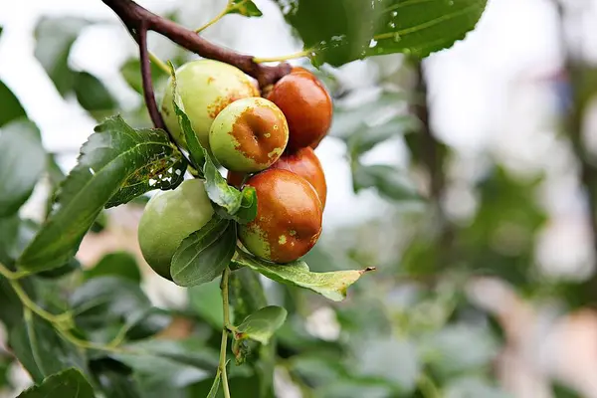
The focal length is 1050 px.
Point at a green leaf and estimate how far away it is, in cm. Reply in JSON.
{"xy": [103, 186], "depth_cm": 32.1}
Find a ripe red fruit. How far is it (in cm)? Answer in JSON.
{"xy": [283, 217], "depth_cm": 34.3}
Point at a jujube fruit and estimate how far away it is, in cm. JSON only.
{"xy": [172, 222], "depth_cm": 35.7}
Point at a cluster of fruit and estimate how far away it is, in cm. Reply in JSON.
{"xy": [248, 159], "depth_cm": 34.9}
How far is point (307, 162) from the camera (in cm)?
37.3
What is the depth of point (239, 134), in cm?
34.5
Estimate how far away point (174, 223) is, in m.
0.357
